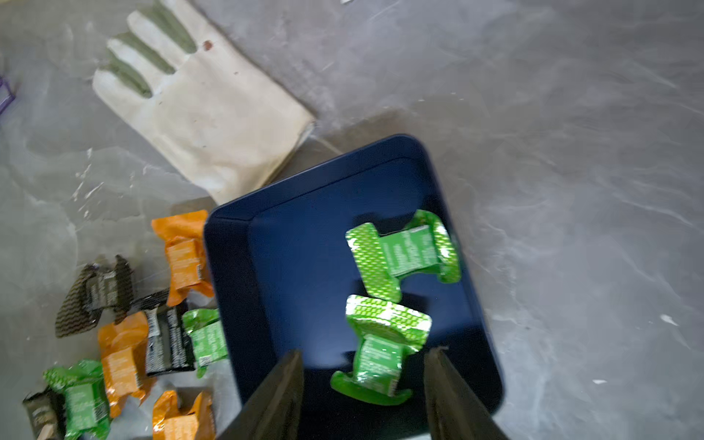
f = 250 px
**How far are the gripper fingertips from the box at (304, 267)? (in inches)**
~6.1 inches

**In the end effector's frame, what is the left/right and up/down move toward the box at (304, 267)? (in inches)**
left 2.1 inches, down 2.3 inches

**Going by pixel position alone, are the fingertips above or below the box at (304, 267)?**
below

